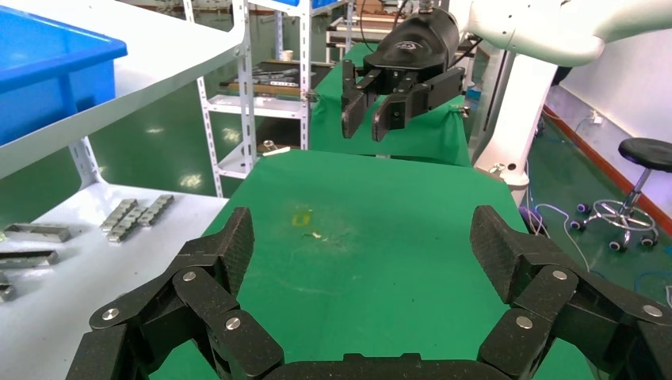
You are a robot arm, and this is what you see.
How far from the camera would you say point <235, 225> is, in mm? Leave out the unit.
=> 136
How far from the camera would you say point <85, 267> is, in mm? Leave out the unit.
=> 619
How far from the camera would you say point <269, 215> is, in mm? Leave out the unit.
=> 641
